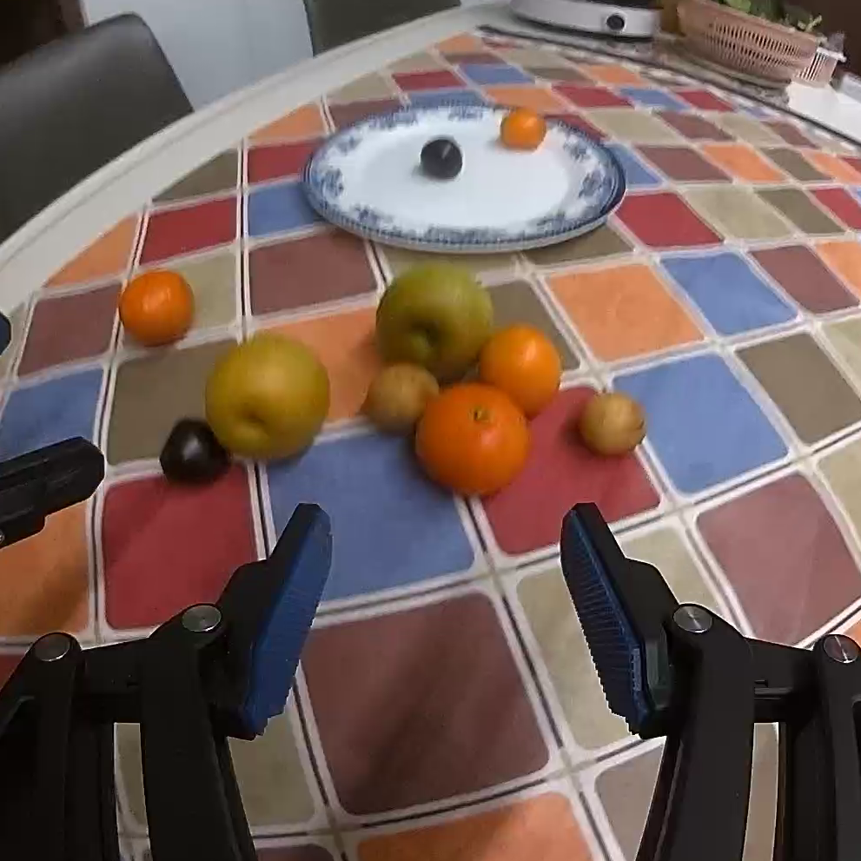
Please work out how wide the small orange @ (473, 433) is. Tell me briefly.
Approximately 39 mm.
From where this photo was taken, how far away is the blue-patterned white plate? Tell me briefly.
Roughly 330 mm from the viewpoint.
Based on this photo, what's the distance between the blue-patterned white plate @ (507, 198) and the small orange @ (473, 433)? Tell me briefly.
About 202 mm, straight-line.
